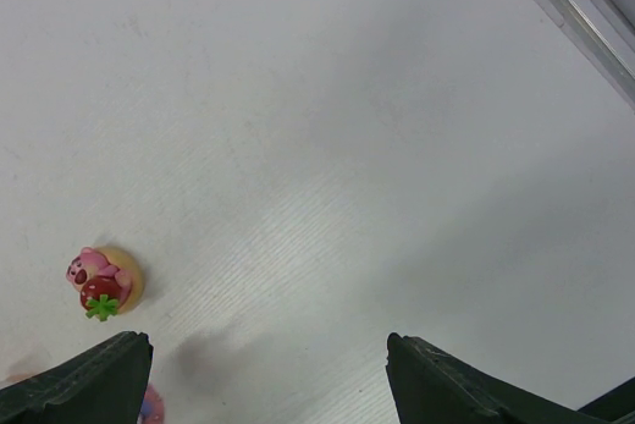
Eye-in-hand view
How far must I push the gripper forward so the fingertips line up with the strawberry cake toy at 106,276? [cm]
15.4
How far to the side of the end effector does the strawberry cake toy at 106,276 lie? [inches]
5.0 left
